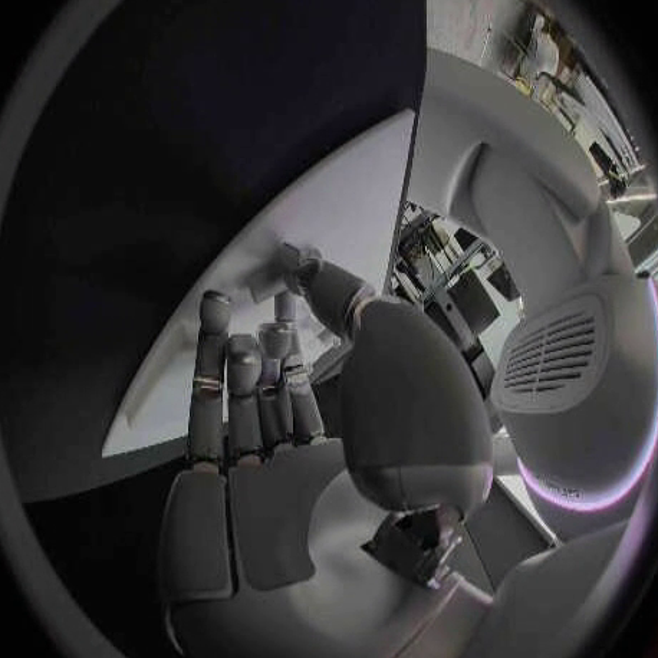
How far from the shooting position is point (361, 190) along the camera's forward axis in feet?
0.381

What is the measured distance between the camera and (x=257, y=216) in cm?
8.9

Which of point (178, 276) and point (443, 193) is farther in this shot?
point (443, 193)

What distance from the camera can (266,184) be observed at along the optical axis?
83 mm

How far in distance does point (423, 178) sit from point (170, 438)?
511 millimetres

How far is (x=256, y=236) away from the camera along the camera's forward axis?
0.307ft

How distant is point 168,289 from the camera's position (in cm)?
8.6

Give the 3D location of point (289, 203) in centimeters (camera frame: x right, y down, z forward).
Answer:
(-2.0, -5.2, 9.1)

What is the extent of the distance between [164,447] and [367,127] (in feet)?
1.423

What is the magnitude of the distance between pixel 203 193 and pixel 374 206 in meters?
0.120

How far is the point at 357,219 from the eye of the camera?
0.139 metres

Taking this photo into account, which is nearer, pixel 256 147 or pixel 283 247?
pixel 256 147

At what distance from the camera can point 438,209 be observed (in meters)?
0.276

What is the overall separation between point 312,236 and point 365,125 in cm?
6.5

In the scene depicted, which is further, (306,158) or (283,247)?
(283,247)

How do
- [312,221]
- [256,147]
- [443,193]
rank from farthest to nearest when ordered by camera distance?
1. [443,193]
2. [312,221]
3. [256,147]

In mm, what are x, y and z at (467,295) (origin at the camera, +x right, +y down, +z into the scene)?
(906, -177, 1070)

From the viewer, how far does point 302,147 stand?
7.9 cm

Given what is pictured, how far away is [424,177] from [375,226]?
0.172 m

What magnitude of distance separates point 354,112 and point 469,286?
1.357 m

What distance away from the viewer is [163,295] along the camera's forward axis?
0.085m

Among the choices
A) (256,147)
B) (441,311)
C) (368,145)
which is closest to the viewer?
(256,147)

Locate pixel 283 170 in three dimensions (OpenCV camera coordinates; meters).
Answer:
(-0.022, -0.063, 0.083)
